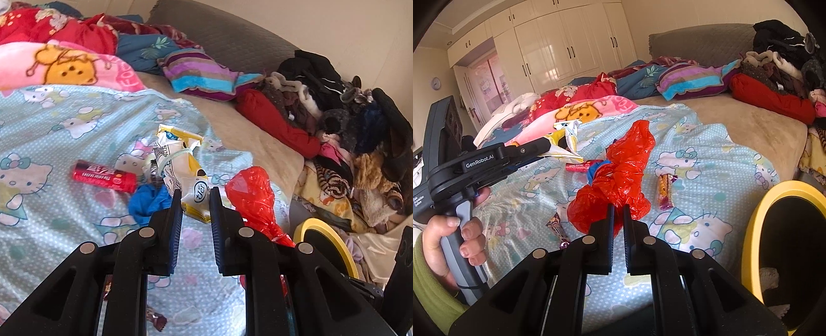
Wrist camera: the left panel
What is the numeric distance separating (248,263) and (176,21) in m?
2.124

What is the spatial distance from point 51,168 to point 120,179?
0.110 meters

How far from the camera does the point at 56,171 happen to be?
0.707 ft

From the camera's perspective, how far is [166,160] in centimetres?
14.4

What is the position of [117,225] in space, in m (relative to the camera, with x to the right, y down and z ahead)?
(-0.111, 0.075, 0.219)

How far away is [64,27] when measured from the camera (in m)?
0.402

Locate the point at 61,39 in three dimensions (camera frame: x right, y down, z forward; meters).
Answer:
(-0.463, -0.402, 0.383)

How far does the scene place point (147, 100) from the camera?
1.641 ft

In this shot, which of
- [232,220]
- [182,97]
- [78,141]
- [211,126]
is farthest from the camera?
[182,97]

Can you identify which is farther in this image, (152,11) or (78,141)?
(152,11)

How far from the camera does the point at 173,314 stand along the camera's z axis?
0.542 feet

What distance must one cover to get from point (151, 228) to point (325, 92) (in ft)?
3.776

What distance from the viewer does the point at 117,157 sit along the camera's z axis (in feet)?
0.970

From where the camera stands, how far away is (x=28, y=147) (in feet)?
0.653

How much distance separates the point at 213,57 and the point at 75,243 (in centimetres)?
170.2

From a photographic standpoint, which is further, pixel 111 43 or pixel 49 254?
pixel 111 43

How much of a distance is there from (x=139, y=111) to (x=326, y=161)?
0.945 metres

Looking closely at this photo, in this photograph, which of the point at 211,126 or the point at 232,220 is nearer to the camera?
the point at 232,220

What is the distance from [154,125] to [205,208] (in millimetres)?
348

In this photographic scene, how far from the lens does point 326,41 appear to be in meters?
1.211

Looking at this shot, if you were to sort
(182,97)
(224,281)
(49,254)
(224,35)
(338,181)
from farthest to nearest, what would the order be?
(224,35) > (338,181) > (182,97) > (224,281) > (49,254)

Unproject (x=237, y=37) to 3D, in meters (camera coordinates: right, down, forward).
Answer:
(0.286, -1.114, 1.386)

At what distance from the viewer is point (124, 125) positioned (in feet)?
1.157
